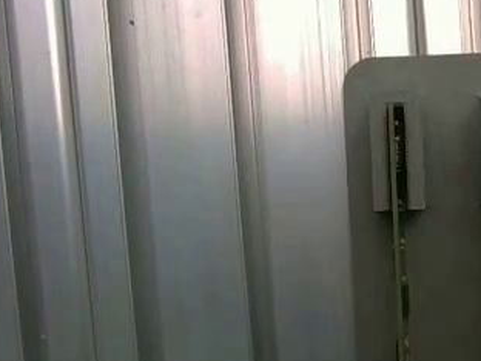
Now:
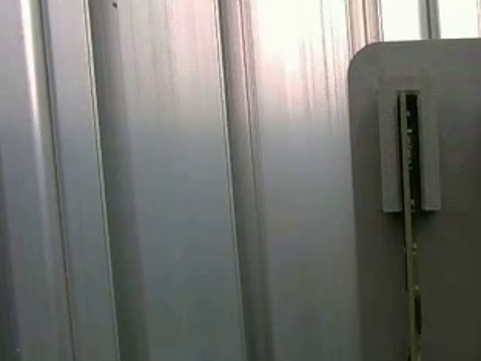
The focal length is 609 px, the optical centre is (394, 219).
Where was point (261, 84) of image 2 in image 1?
[264, 93]
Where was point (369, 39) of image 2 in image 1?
[362, 53]
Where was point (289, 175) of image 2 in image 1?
[289, 177]
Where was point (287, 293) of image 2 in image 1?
[288, 284]
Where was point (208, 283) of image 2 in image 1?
[217, 275]
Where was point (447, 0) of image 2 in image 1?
[433, 19]
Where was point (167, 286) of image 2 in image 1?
[179, 277]
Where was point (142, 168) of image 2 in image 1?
[157, 171]
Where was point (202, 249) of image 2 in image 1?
[211, 244]
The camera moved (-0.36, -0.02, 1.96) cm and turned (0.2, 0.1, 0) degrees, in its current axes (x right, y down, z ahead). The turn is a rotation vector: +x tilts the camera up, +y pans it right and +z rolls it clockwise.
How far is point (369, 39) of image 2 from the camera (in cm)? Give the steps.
In image 1: (362, 53)
Lens distortion: small
Corrected for the turn = (362, 53) rotated by (-0.2, -0.1, 0) degrees = (361, 55)
Shift in y = 55 - 39 = 16 px
Pixels from centre = 55 - 219 = -164 px
Depth = (focal length * move down - pixels from centre * move ahead) / shift = (609 * (-0.02) - (-164) * 1.96) / 16 = (-12.18 - (-321.44)) / 16 = 309.26 / 16 = 19.3 cm
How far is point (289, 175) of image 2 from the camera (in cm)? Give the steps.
In image 1: (289, 177)
Lens distortion: small
Corrected for the turn = (289, 177) rotated by (-0.2, -0.1, 0) degrees = (288, 179)
Shift in y = 179 - 175 = 4 px, too small to triangulate
Depth by eye ~ 18.8 cm
